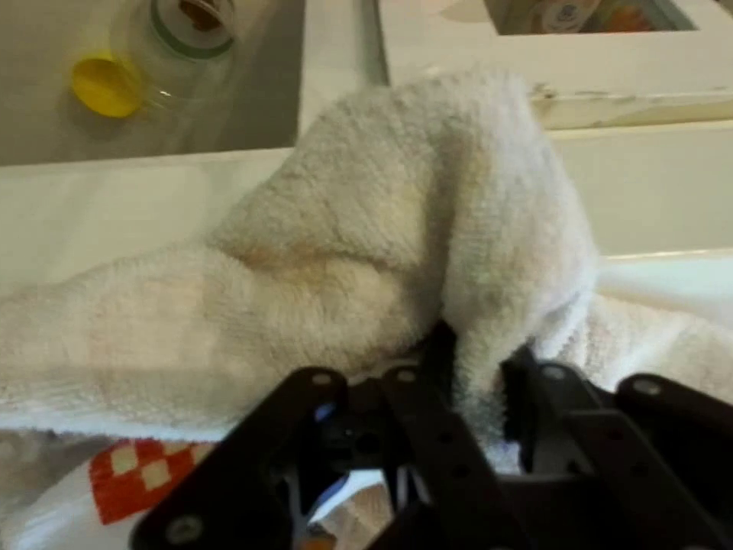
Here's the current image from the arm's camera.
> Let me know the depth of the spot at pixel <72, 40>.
The spot at pixel <72, 40> has a depth from the camera of 0.493 m.
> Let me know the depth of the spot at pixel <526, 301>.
The spot at pixel <526, 301> has a depth from the camera of 0.135 m.
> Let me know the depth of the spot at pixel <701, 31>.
The spot at pixel <701, 31> has a depth from the camera of 0.288 m.
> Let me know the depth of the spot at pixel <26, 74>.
The spot at pixel <26, 74> has a depth from the camera of 0.514 m.
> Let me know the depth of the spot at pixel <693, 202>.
The spot at pixel <693, 202> has a depth from the camera of 0.178 m.
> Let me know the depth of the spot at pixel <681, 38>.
The spot at pixel <681, 38> has a depth from the camera of 0.283 m.
